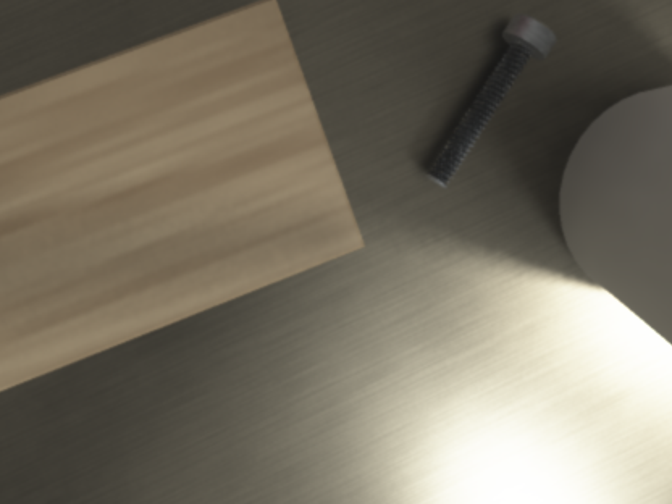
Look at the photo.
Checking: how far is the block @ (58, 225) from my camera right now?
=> 15.5cm
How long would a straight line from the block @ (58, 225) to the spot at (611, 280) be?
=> 11.7cm
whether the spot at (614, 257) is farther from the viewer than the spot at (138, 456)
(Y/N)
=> N
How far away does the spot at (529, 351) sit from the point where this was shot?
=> 21.0cm
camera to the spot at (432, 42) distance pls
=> 18.9cm
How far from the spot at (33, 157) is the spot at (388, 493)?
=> 12.2cm
